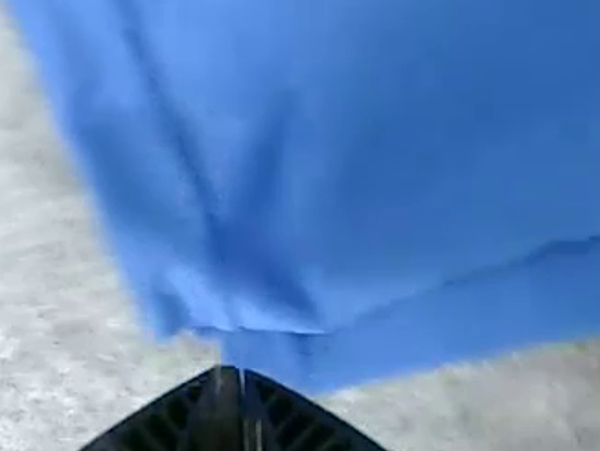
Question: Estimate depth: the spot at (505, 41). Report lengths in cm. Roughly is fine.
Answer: 16 cm

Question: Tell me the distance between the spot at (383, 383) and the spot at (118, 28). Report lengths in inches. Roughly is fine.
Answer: 4 in

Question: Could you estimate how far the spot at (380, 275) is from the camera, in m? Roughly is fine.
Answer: 0.17 m

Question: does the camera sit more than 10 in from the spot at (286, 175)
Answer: no

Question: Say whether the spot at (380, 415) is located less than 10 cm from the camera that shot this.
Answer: no

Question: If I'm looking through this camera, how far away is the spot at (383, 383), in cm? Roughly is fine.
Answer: 18 cm

